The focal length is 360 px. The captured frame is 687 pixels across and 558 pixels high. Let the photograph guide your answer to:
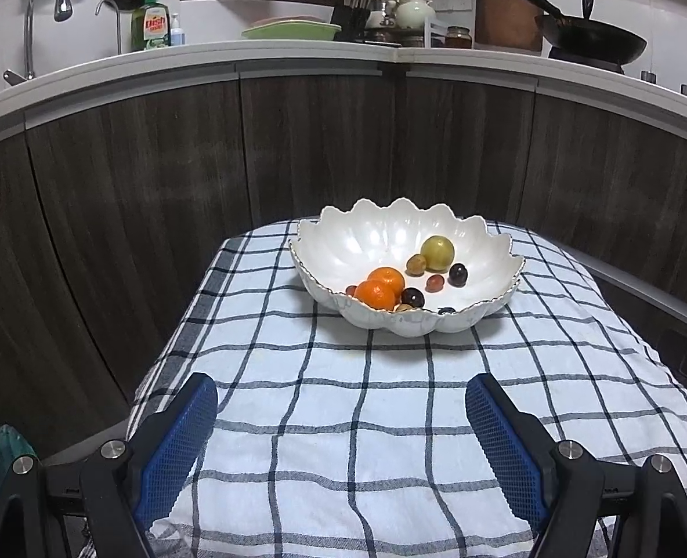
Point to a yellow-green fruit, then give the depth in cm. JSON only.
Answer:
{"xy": [437, 253], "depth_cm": 45.7}

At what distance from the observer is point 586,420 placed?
0.26 m

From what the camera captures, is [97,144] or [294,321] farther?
[97,144]

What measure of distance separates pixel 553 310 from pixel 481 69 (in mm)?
551

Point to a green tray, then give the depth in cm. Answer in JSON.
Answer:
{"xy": [290, 30], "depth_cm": 84.3}

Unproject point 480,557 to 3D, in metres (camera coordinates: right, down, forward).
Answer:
(0.089, 0.180, 0.166)

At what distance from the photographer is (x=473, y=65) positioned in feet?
2.07

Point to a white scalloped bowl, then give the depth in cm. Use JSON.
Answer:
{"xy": [375, 241], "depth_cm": 51.9}

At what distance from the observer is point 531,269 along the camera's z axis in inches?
19.07

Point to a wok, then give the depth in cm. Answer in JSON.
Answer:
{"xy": [595, 40], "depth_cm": 53.5}

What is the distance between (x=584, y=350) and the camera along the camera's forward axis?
0.33 metres

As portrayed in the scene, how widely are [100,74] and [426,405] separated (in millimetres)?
614

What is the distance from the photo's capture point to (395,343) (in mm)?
366

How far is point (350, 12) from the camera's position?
102.7 centimetres

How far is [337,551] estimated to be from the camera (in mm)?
180

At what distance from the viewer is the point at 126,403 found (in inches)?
25.60

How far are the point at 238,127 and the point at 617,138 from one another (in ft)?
2.38

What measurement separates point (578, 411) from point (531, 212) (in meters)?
0.54

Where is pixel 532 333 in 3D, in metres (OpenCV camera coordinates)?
(0.218, 0.062, 0.368)

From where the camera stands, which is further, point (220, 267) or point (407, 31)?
point (407, 31)

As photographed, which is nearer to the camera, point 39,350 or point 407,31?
point 39,350

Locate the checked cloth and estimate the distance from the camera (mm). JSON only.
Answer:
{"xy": [346, 438], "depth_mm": 262}
